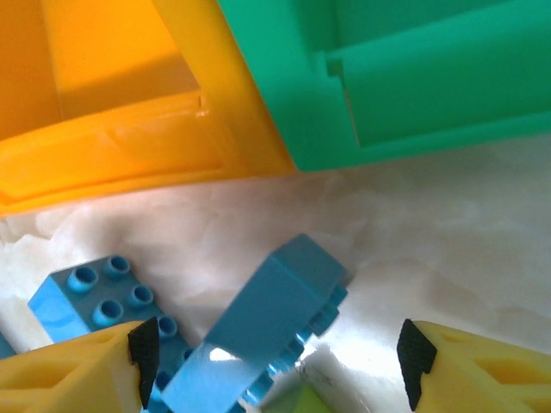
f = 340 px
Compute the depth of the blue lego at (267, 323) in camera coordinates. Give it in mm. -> 92
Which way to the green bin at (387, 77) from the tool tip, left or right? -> right
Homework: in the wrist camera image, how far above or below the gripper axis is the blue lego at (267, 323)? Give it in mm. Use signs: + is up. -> 5
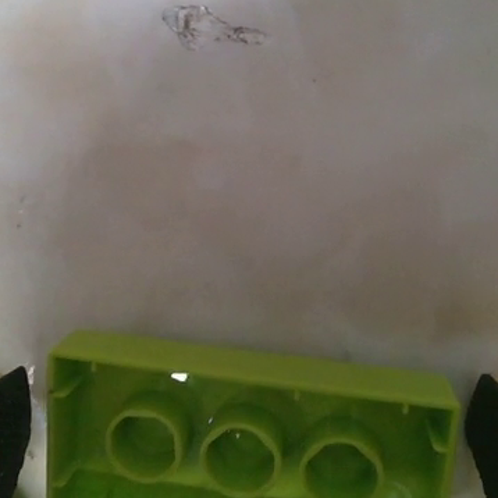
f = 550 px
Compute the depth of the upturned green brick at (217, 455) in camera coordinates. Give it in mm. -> 91
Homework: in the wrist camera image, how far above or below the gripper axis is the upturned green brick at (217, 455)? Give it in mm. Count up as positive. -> -6
